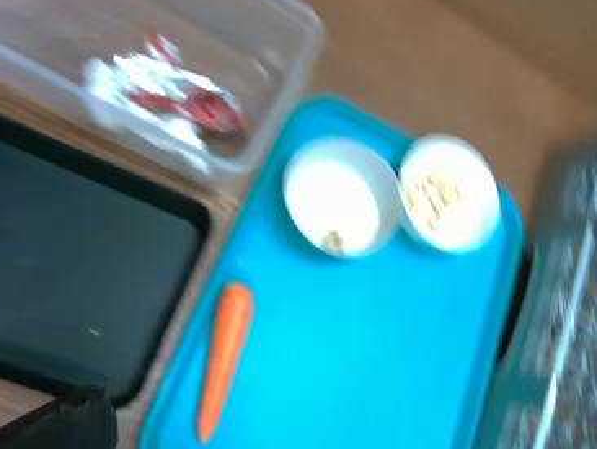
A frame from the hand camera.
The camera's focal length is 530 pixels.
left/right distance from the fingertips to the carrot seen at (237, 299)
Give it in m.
0.116 m left, approximately.
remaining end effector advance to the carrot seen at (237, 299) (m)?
Around 0.325 m forward.
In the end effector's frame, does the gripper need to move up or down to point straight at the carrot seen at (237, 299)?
Shift down.
